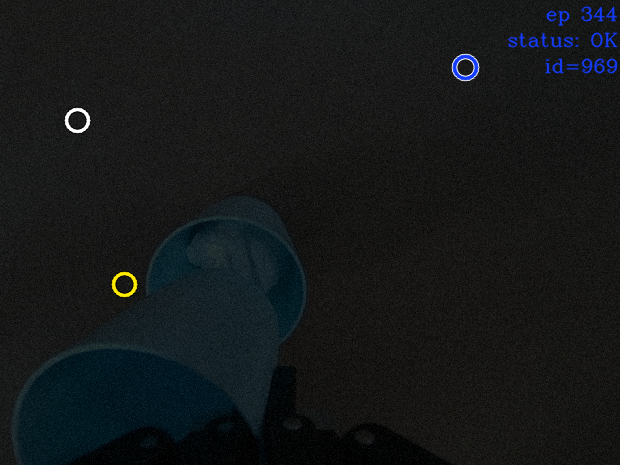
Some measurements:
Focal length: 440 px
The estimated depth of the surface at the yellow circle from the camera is 27.9 centimetres.
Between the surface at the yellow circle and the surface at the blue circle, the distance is 24.8 centimetres.
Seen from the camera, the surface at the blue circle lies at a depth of 24.9 centimetres.
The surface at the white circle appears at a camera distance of 24.7 centimetres.
